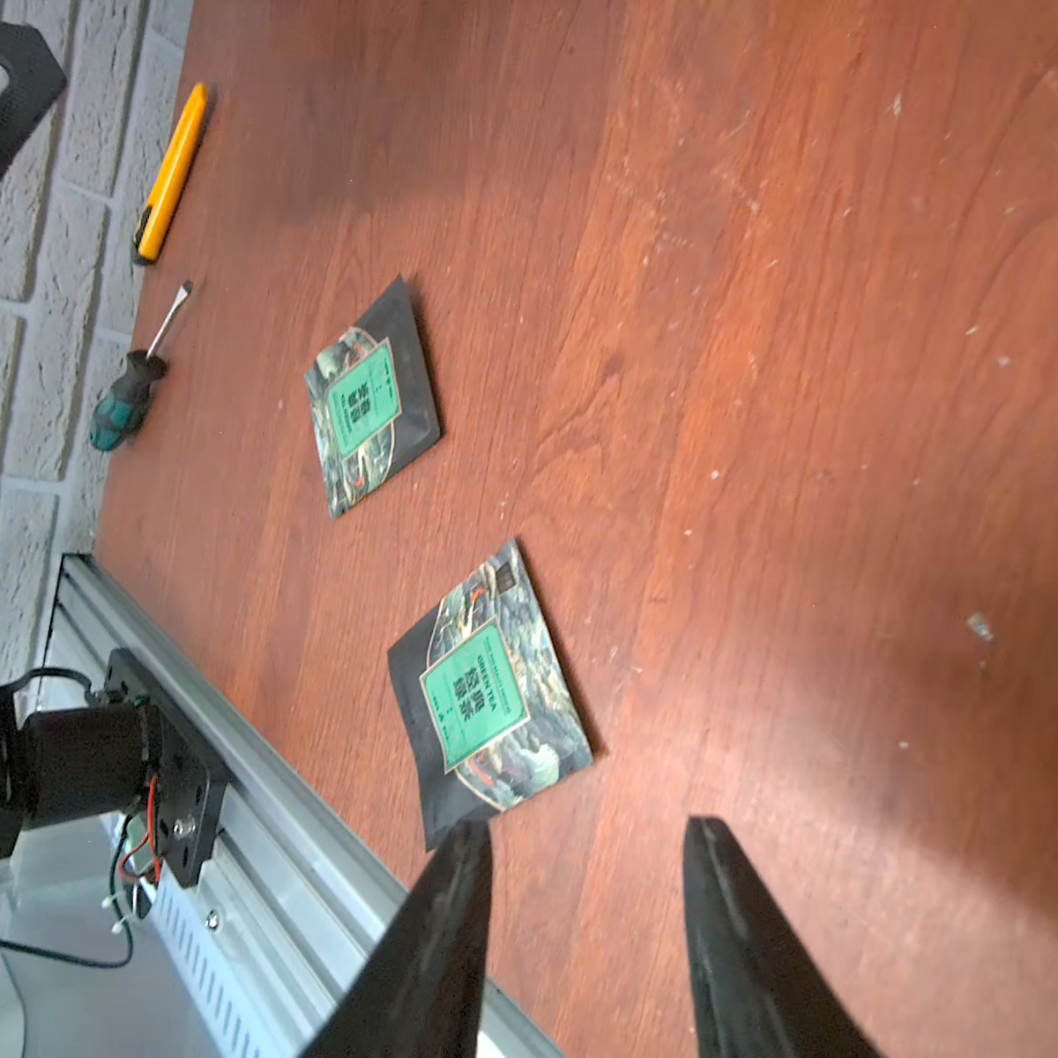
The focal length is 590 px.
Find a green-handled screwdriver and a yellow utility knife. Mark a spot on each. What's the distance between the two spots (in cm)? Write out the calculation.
Green-handled screwdriver: at (122, 409), depth ≈ 47.9 cm
Yellow utility knife: at (192, 122), depth ≈ 46.9 cm
Difference in the image plane ≈ 21.9 cm
Depth difference = 47.9 − 46.9 = 1.0 cm
Distance = √(difference in the image plane² + depth difference²) = √(21.9² + 1.0²) = 21.9 cm
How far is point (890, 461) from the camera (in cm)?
14.9
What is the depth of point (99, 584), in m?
0.519
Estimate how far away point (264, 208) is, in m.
0.386
